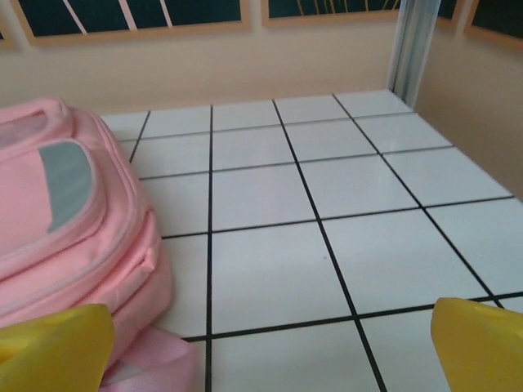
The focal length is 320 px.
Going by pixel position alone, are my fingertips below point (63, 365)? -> No
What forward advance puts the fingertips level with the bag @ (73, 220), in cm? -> Around 9.9 cm
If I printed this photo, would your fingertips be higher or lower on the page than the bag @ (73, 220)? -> Lower
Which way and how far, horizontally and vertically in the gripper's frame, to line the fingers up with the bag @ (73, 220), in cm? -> Left: 11.5 cm, down: 2.5 cm
